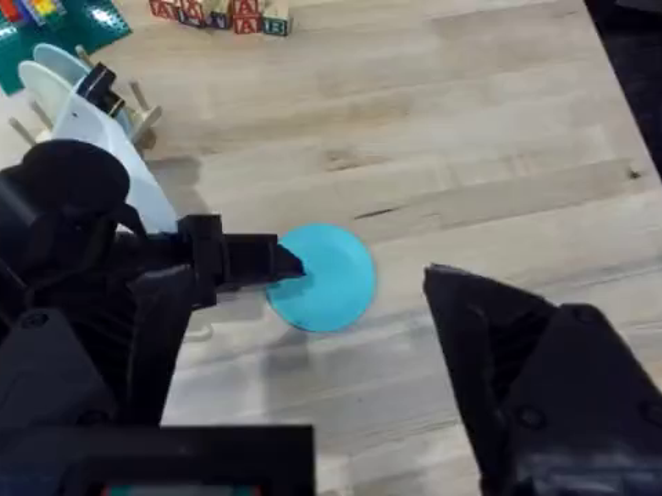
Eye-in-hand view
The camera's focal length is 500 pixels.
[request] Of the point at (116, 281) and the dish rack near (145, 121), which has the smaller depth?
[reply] the point at (116, 281)
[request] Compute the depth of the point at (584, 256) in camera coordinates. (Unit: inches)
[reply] 22.5in
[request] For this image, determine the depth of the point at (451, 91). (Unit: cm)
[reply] 61.2cm
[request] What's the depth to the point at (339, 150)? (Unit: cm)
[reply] 57.6cm
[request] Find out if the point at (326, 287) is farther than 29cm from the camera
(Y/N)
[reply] Y
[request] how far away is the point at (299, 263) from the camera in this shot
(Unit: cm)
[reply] 44.1cm
